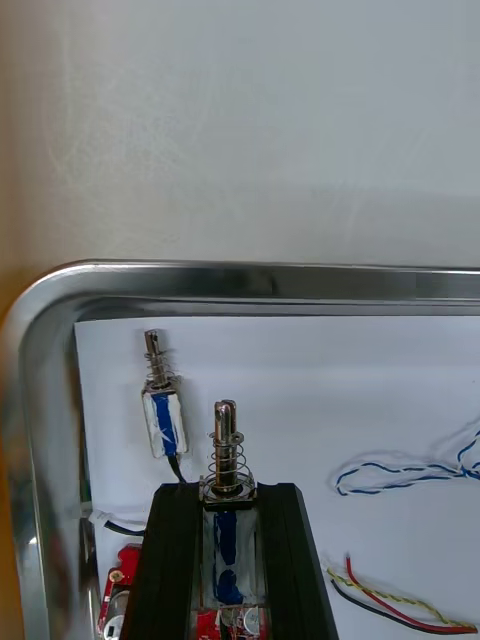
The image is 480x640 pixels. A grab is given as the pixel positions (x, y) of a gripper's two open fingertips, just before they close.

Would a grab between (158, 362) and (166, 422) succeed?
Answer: No

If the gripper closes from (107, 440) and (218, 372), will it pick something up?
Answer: Yes

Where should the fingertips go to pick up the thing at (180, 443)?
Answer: [[124, 426], [209, 411]]

